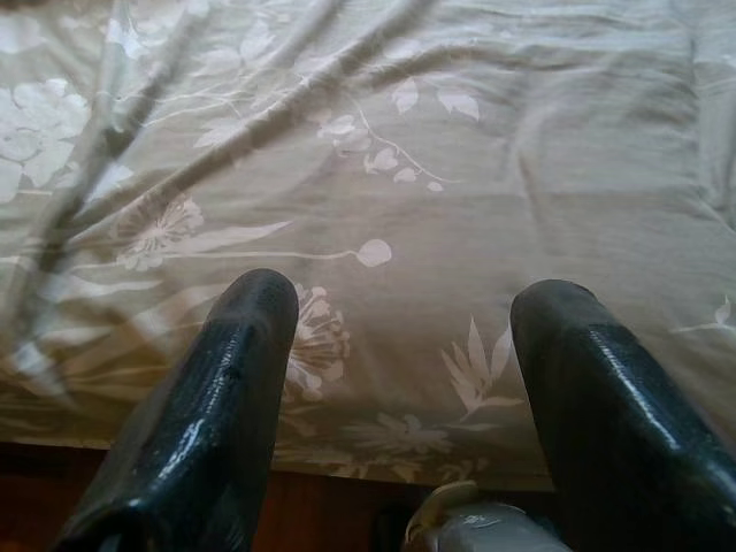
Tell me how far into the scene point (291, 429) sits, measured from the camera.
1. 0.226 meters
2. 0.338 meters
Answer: 2
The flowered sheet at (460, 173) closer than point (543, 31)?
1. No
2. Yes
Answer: 2
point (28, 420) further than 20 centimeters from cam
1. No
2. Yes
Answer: 2
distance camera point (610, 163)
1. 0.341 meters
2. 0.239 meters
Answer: 1
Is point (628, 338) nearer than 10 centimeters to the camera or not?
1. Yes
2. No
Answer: 1
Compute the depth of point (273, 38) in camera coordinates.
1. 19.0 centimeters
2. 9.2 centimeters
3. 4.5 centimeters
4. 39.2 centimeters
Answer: 4
